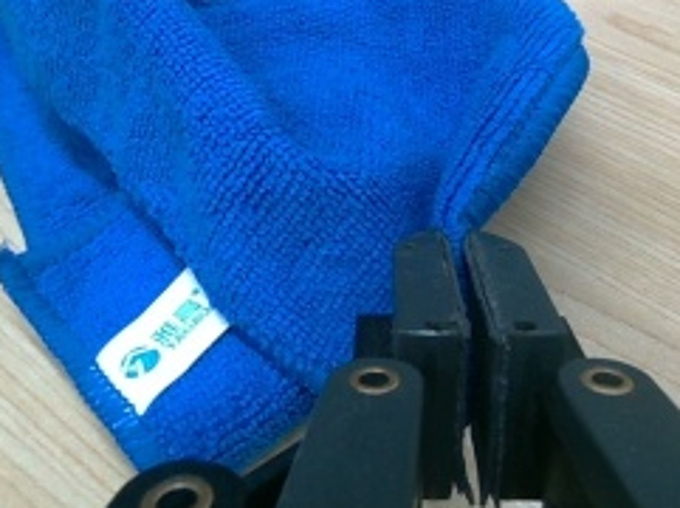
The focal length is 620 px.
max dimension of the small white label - 2.8 cm
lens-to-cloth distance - 12.4 cm
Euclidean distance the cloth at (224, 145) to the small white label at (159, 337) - 4.1 cm
